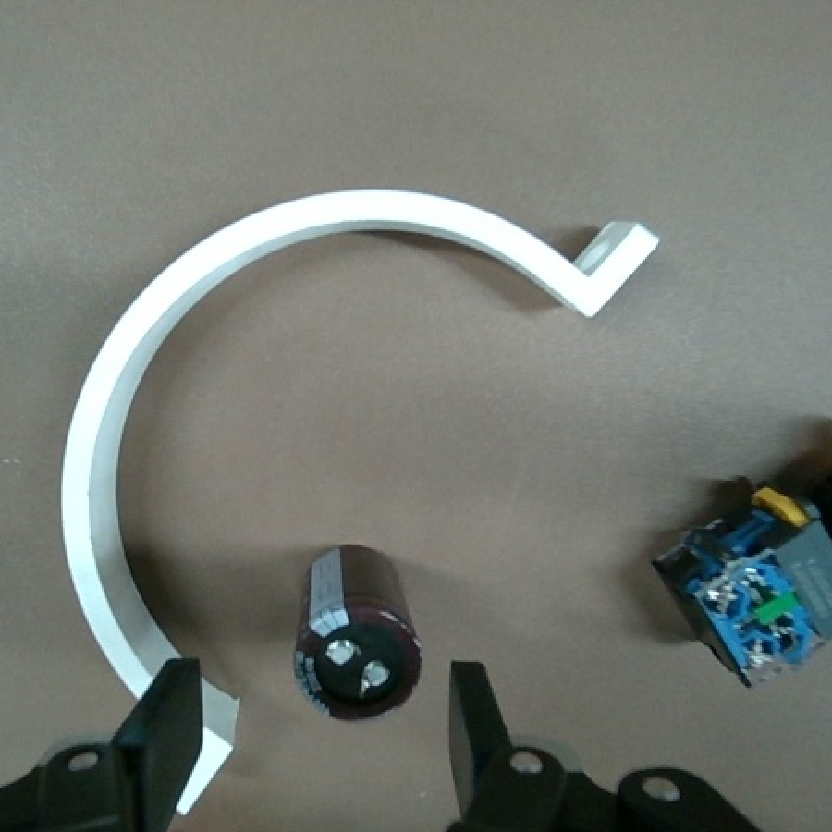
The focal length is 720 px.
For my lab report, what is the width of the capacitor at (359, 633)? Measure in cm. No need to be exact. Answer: 3 cm
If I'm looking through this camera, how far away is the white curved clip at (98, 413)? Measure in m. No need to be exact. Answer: 0.17 m
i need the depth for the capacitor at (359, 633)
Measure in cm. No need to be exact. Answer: 16 cm
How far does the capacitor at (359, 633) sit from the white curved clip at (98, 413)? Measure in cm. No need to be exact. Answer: 8 cm
